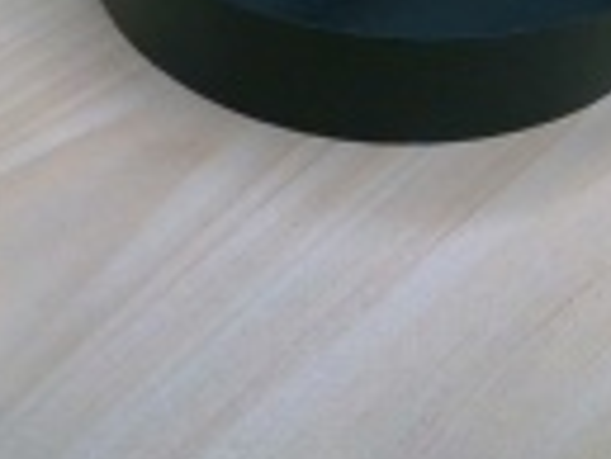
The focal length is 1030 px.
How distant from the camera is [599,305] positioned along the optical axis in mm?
199

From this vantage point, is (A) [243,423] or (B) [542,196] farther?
(B) [542,196]

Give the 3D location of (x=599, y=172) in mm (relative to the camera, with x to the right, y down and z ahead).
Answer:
(60, -12, 217)

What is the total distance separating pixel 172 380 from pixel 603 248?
0.286 feet

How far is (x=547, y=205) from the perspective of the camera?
0.21 m

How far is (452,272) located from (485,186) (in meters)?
0.02

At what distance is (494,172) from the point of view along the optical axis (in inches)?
8.53

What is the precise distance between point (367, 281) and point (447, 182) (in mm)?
30

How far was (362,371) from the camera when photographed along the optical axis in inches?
7.44

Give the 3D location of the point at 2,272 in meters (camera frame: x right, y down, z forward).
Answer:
(-0.060, 0.008, 0.199)

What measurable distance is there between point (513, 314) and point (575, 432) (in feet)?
0.08

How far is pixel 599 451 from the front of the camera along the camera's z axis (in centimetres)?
18.2

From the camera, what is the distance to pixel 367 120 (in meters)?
0.22

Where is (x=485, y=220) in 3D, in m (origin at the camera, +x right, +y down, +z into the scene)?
(0.035, -0.002, 0.209)

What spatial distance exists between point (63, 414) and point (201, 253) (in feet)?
0.14

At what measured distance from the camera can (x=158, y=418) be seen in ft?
0.60

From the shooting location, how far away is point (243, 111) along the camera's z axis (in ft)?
0.73

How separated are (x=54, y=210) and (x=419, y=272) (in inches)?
2.92

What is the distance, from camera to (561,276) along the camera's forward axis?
20.2cm
